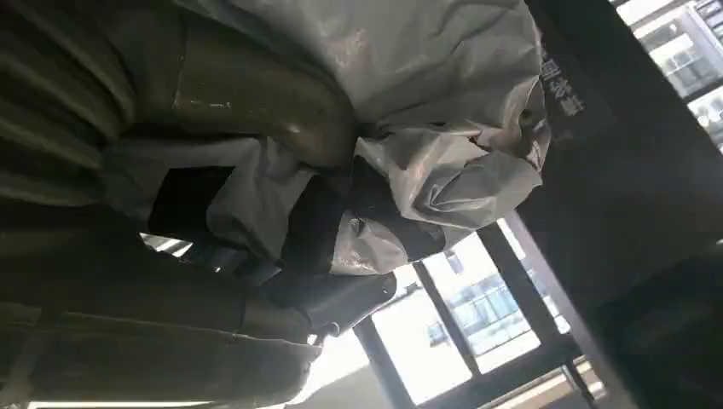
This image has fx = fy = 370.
the depth at the surface at (431,370)?
Answer:
Estimated at 2.9 meters.
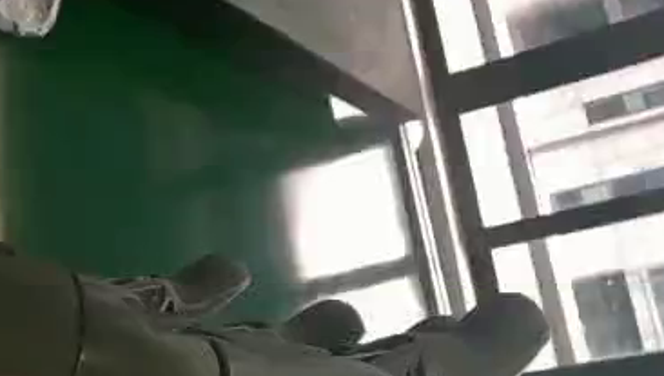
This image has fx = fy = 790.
the depth at the surface at (516,191)?
Answer:
Estimated at 3.3 meters.
